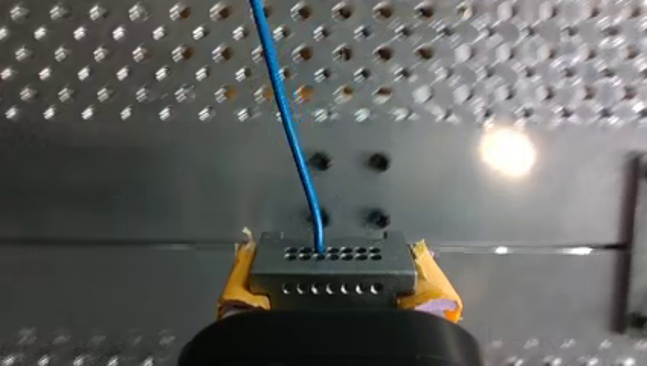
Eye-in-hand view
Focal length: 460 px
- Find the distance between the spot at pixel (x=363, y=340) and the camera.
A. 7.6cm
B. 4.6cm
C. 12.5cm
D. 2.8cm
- A
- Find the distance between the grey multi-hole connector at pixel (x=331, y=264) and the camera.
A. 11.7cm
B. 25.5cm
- A
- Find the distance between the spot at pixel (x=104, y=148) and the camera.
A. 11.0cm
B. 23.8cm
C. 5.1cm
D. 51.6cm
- B
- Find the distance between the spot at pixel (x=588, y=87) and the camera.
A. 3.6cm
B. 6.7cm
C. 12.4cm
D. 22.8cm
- D
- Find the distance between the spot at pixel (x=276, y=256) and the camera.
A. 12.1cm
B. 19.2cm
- A
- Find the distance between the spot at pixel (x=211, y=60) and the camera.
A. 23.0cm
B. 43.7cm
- A
